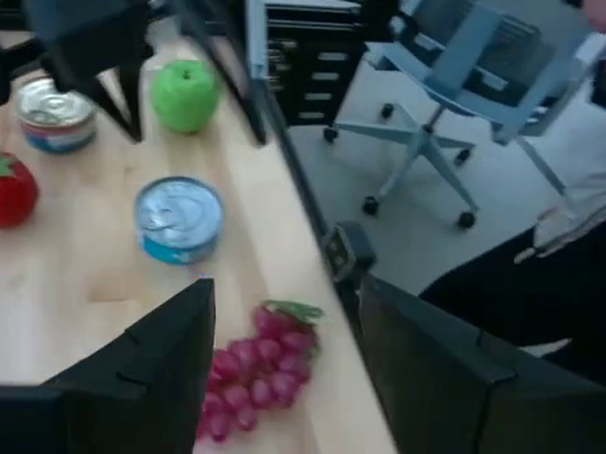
In a left-right mirrored copy of this photo, which side shows the apple, left or right?
Answer:
right
If paint floods the photo upward from the bottom, does the grapes at pixel x=261, y=372 stay clear of it longer than the apple?
Answer:
no
In the camera's view, would moving the gripper a little to the right bring it sideways nearer to the apple?
Answer:
no
